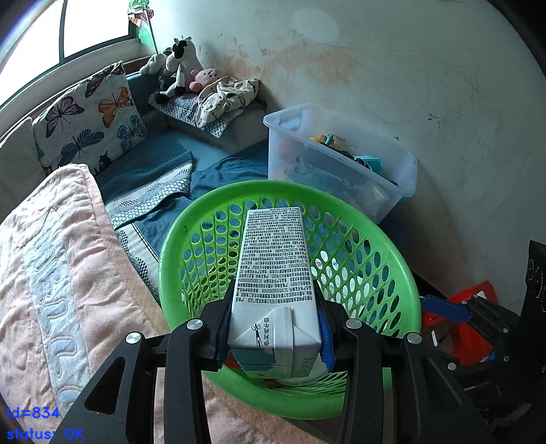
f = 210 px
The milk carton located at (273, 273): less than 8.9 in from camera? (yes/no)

Yes.

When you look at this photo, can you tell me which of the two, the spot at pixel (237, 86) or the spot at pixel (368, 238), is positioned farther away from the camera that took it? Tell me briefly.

the spot at pixel (237, 86)

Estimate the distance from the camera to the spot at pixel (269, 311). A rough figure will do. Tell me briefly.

Close to 4 in.

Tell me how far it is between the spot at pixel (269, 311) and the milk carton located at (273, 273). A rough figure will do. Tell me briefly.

1 in

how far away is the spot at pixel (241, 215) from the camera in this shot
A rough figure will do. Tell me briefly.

10 in from the camera.

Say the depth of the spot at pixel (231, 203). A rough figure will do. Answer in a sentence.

That's 10 in.

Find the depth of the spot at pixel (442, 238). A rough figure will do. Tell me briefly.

Around 26 in.

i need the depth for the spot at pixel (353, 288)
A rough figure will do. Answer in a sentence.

It's roughly 12 in from the lens.

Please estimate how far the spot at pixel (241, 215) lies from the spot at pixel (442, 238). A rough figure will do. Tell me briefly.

About 33 in, straight-line.

